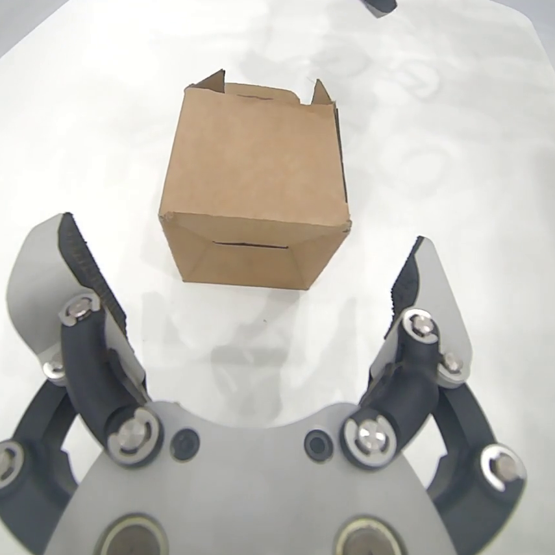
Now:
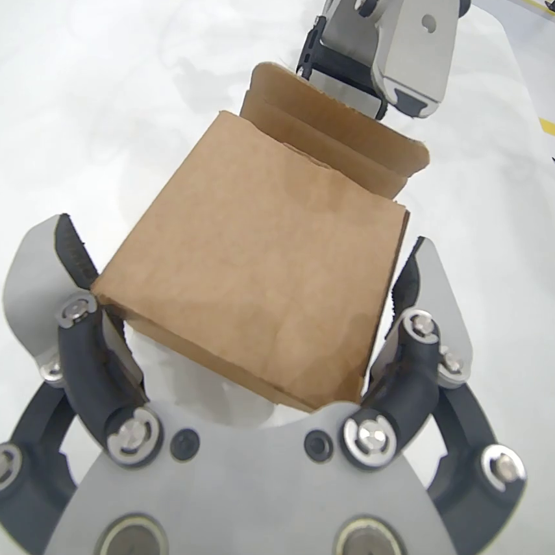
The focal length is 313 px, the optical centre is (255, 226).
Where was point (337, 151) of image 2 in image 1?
moved
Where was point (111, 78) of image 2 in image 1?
[160, 111]
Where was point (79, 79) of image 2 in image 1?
[133, 114]
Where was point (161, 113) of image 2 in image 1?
hidden
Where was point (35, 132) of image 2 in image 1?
[101, 162]
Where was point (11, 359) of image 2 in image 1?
hidden
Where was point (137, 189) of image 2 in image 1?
hidden
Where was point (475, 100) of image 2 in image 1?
[503, 100]
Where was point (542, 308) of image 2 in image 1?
out of view
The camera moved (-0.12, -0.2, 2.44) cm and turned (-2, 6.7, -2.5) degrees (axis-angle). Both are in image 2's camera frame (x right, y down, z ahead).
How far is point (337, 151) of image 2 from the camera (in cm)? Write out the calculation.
Match in image 1: it moved, so can't triangulate
Depth by eye ≈ 12.8 cm
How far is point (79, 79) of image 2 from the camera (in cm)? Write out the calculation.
Match in image 1: (133, 114)
Lens distortion: too large to triangulate
Depth by eye ≈ 21.7 cm
